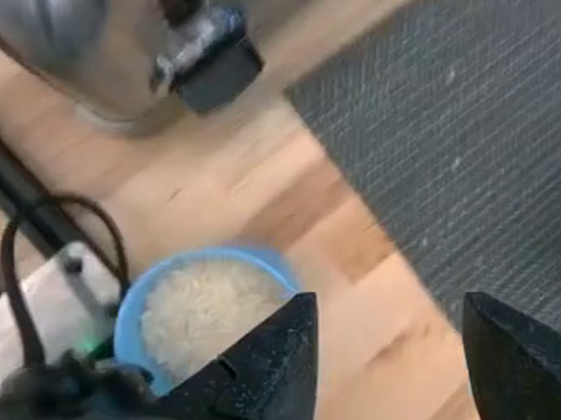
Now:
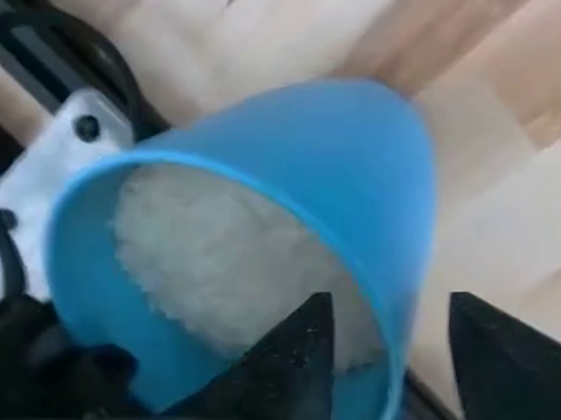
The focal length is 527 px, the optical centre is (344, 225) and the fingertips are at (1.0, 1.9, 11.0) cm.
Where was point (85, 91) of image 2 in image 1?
[76, 243]
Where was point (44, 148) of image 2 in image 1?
[36, 280]
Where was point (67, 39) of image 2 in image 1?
[65, 214]
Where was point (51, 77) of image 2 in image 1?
[54, 235]
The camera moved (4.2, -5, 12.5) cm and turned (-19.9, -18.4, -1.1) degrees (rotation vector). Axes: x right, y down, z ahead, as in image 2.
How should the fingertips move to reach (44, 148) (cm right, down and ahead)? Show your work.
In image 1: (36, 280)
Lens distortion: small
Without the rotation = (36, 280) rotated by (19.9, 18.4, 1.1) degrees = (230, 93)
Parallax in x = 230 - 44 = 186 px
Pixels from centre = 230 - 344 = -114 px
Depth = (focal length * move right - pixels from centre * move ahead) / parallax = (527 * 4.2 - (-114) * 12.5) / 186 = (2213.4 - (-1425)) / 186 = 3638.4 / 186 = 19.6 cm
Right of the camera = (x - centre x) * depth / focal length = (44 - 344) * 19.6 / 527 = -11.2 cm
Down from the camera = (y - centre y) * depth / focal length = (148 - 225) * 19.6 / 527 = -2.9 cm
Offset = (right, down, depth) - fingertips = (-11.2, -2.9, 19.6) - (1.0, 1.9, 11.0) = (-12.2, -4.8, 8.6) cm
Between the fingers? no
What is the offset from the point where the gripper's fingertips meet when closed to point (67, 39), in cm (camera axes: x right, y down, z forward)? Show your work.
In image 1: (65, 214)
Lens distortion: small
Without the rotation = (65, 214) rotated by (19.9, 18.4, 1.1) degrees = (248, 28)
Parallax in x = 248 - 67 = 181 px
Pixels from centre = 248 - 344 = -96 px
Depth = (focal length * move right - pixels from centre * move ahead) / parallax = (527 * 4.2 - (-96) * 12.5) / 181 = (2213.4 - (-1200)) / 181 = 3413.4 / 181 = 18.9 cm
Right of the camera = (x - centre x) * depth / focal length = (67 - 344) * 18.9 / 527 = -9.9 cm
Down from the camera = (y - centre y) * depth / focal length = (39 - 225) * 18.9 / 527 = -6.7 cm
Offset = (right, down, depth) - fingertips = (-9.9, -6.7, 18.9) - (1.0, 1.9, 11.0) = (-10.9, -8.6, 7.9) cm
Between the fingers? no
